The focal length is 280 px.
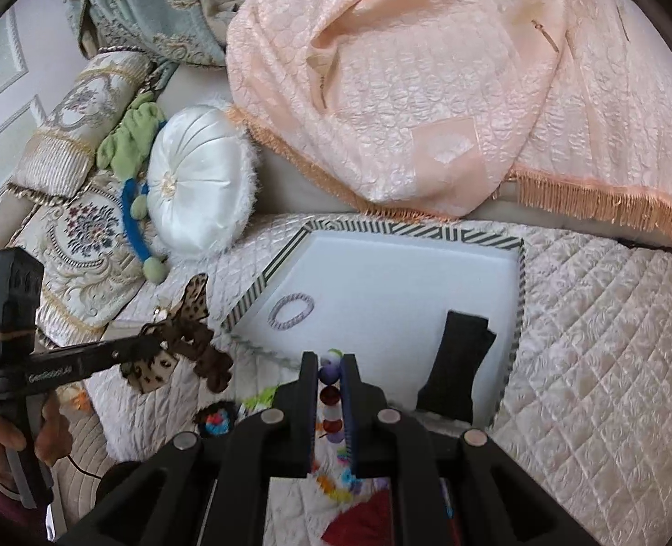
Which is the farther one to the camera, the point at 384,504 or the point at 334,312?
the point at 334,312

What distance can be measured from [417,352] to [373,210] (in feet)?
0.982

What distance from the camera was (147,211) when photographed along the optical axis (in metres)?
0.638

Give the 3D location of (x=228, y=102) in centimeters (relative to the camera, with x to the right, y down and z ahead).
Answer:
(-22.5, -37.2, 49.5)

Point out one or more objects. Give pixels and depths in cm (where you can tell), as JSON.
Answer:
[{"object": "peach fringed throw", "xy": [429, 90], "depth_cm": 31.2}, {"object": "striped tray", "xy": [521, 269], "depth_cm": 26.2}, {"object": "lilac bead bracelet", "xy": [291, 311]}, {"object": "white round cushion", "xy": [199, 182], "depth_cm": 48.8}, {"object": "multicoloured bead bracelet", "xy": [330, 373]}]

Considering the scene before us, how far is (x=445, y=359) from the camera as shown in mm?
222

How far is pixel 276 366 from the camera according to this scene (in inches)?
12.22

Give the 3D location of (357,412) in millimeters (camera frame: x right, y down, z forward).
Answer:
(7, 44, 82)

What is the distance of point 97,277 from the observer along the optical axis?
53.2 centimetres

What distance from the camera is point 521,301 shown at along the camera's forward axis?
0.761ft

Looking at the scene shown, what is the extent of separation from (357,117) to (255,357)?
38.7 cm

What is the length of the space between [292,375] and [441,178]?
0.306 metres

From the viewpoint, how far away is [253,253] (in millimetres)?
528

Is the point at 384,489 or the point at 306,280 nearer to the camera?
the point at 384,489

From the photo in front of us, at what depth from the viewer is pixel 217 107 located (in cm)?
49.5

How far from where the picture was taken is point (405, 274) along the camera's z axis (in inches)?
13.64

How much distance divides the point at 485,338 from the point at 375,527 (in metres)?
0.188

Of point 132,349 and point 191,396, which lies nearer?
point 132,349
